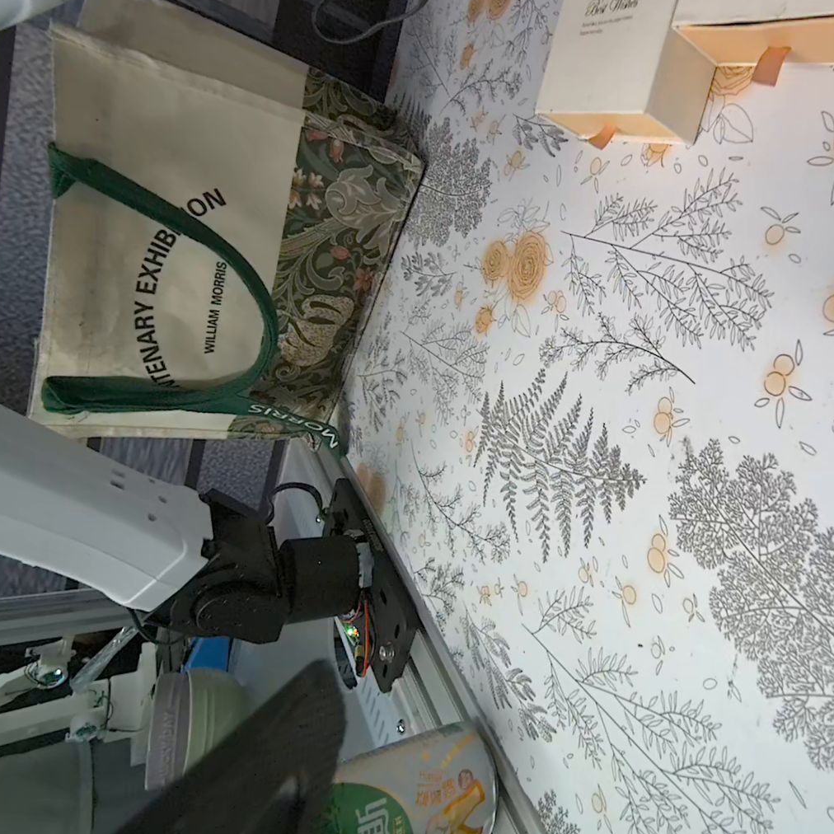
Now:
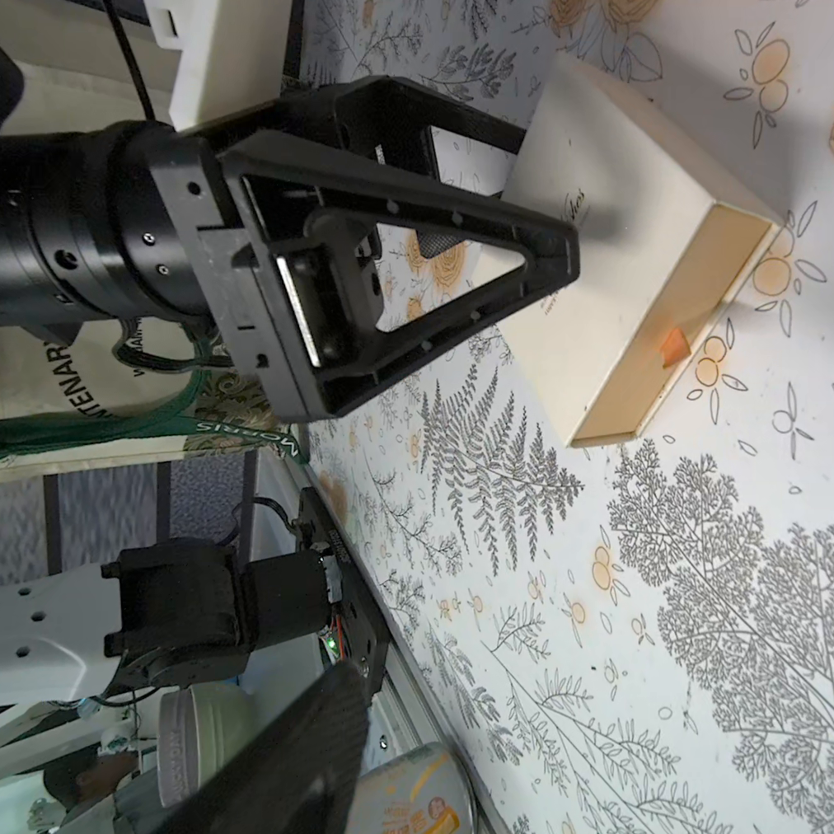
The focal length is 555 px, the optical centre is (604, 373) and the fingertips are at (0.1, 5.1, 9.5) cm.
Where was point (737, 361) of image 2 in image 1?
[804, 376]
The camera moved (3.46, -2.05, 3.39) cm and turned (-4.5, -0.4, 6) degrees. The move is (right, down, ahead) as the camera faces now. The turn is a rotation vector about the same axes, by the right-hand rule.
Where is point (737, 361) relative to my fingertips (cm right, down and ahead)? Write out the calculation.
Match in image 1: (804, 376)
Lens distortion: small
With the camera's turn undone = (804, 376) rotated by (4.5, 0.4, -6) degrees = (806, 311)
Parallax in x = 806 - 737 = 69 px
Pixels from centre = 806 - 604 = 202 px
Depth = (focal length * move right - pixels from centre * move ahead) / parallax = (555 * 3.46 - 202 * 3.39) / 69 = (1920.3 - 684.78) / 69 = 1235.52 / 69 = 17.9 cm
Right of the camera = (x - centre x) * depth / focal length = (737 - 604) * 17.9 / 555 = 4.3 cm
Down from the camera = (y - centre y) * depth / focal length = (361 - 373) * 17.9 / 555 = -0.4 cm
From the fingertips = (right, down, depth) - fingertips = (4.3, -0.4, 17.9) - (0.1, 5.1, 9.5) = (4.2, -5.5, 8.4) cm
Between the fingers? no
